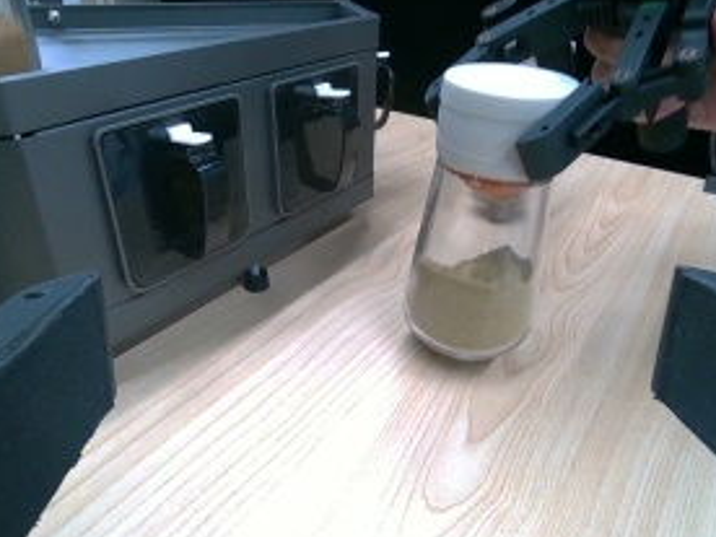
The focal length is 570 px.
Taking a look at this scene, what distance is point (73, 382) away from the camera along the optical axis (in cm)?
7.9

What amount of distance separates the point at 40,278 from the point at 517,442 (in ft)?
0.645

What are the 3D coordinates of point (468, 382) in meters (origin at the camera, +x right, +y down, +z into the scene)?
(0.050, 0.052, 0.261)

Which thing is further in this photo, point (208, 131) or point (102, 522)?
point (208, 131)

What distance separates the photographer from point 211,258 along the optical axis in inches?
11.05

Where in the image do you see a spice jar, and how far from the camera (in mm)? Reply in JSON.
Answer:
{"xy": [478, 265], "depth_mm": 248}

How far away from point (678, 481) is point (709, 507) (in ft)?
0.041

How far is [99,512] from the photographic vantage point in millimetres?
183

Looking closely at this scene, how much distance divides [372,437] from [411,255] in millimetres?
171

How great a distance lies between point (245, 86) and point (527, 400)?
0.635 ft

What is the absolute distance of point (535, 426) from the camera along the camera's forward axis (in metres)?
0.239

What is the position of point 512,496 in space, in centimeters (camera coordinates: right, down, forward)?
(5.4, 8.1, 20.5)

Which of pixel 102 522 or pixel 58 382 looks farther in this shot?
pixel 102 522

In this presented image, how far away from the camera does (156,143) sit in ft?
0.750

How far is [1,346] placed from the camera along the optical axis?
0.066 meters

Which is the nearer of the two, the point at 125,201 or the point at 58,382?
the point at 58,382

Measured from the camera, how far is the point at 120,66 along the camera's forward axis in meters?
0.205

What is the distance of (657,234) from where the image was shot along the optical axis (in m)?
0.434
